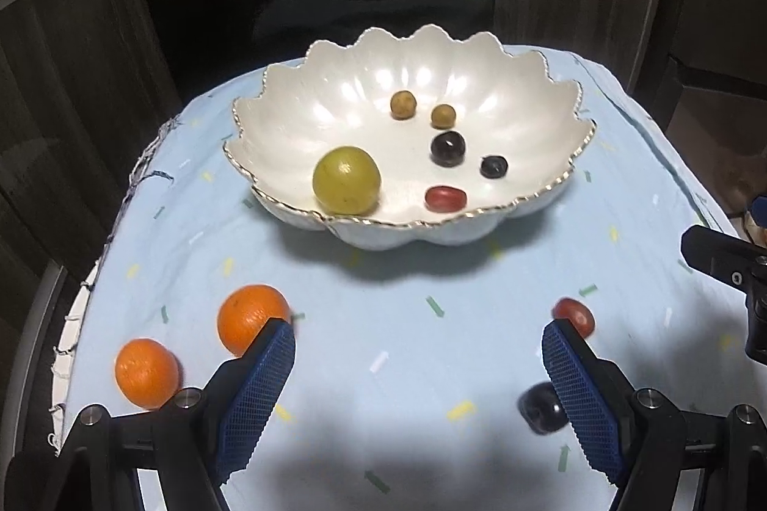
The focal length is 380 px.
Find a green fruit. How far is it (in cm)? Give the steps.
Location: (347, 181)
Edges: (312, 180), (380, 182)
Size in the image = sqrt((380 - 312)^2 + (182 - 180)^2) = 68 px
Physical size: about 4.6 cm
Depth = focal length * physical size / size in the image = 380 * 4.6 / 68 = 25.7 cm
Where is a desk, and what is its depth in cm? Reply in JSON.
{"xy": [423, 358], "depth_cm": 20.5}
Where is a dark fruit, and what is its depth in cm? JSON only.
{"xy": [542, 409], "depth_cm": 16.4}
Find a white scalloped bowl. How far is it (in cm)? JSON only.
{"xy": [374, 125], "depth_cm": 34.4}
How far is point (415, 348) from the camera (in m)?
0.209
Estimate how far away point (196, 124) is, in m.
0.367
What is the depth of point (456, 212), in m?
0.268
